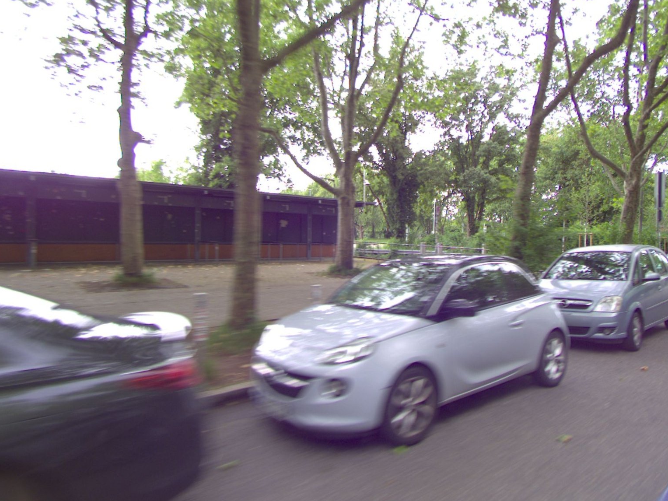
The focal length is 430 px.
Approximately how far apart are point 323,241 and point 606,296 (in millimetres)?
16753

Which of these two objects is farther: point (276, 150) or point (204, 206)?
point (276, 150)

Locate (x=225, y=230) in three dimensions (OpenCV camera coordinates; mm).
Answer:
(-5433, -964, 22087)

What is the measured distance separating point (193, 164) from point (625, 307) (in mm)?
27587

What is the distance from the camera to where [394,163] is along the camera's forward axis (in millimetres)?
37936

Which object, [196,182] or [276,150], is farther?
[276,150]

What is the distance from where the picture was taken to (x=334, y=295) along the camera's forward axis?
4.83 m

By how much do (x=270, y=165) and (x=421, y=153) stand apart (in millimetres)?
12532

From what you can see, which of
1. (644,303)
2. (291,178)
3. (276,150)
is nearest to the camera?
(644,303)

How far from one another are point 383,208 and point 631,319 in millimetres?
33249

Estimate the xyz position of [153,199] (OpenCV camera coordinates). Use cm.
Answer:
(-758, -207, 1867)

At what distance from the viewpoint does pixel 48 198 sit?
58.2 feet

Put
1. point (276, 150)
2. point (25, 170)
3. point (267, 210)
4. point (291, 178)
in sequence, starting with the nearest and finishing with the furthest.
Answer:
point (25, 170)
point (267, 210)
point (291, 178)
point (276, 150)

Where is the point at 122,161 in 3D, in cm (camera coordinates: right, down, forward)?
(-543, -222, 1145)

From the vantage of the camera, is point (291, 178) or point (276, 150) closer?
point (291, 178)

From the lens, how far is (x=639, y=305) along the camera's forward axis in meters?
6.34

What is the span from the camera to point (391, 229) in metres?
38.7

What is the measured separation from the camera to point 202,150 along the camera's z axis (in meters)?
29.4

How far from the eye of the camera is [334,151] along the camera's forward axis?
1617 centimetres

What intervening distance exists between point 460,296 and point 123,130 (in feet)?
31.8

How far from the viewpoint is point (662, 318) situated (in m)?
7.17

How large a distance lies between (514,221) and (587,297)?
12.3 ft

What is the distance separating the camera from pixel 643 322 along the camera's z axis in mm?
6443
